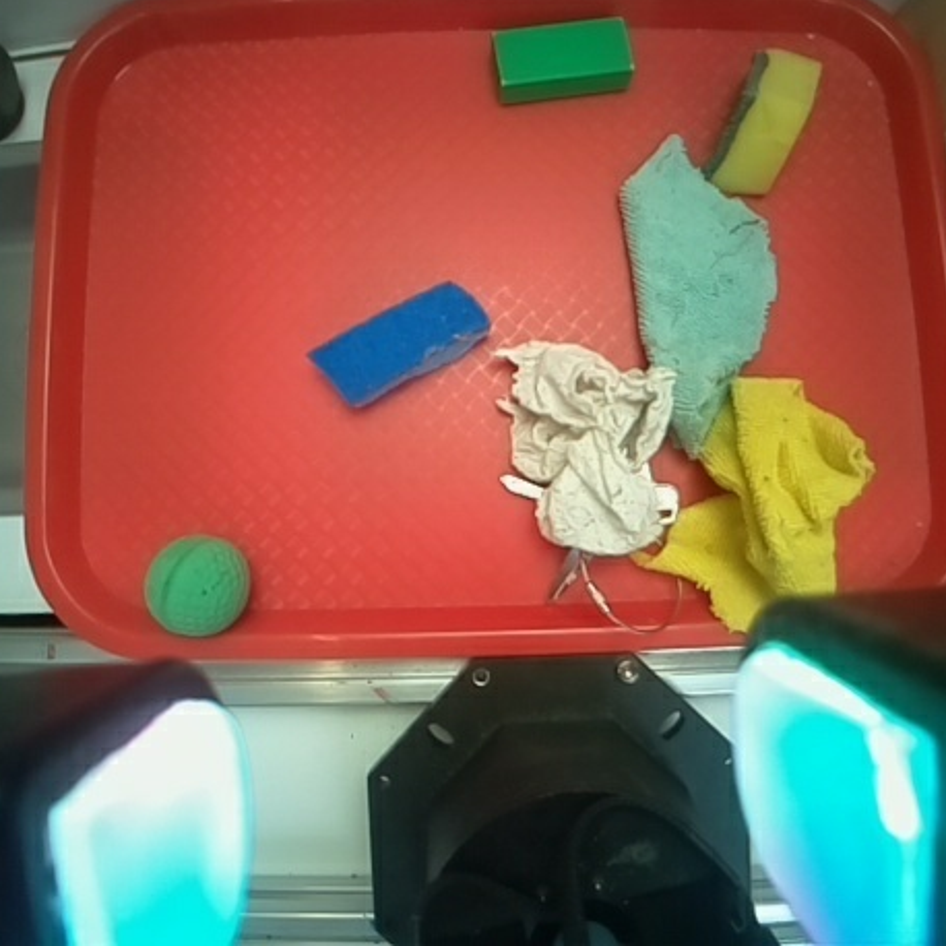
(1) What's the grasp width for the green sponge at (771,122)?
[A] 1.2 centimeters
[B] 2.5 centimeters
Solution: B
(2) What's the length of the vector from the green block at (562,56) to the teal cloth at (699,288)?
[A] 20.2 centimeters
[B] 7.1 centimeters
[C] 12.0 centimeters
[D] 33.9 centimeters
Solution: C
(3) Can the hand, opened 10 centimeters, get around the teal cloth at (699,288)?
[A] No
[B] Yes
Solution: B
